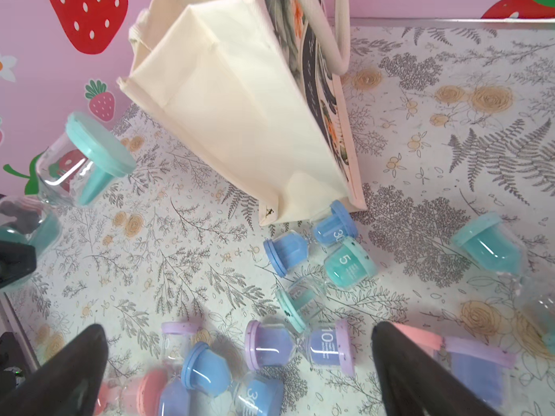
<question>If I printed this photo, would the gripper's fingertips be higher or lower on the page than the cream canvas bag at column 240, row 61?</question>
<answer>lower</answer>
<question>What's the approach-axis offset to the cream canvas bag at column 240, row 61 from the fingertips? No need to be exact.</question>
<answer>15cm</answer>
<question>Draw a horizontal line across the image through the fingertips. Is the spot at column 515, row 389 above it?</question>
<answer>no</answer>
